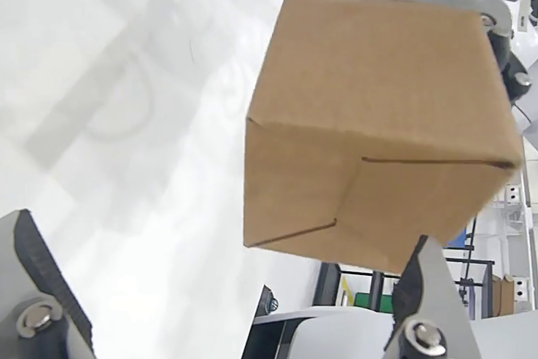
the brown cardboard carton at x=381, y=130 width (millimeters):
78
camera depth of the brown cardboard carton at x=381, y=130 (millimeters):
98
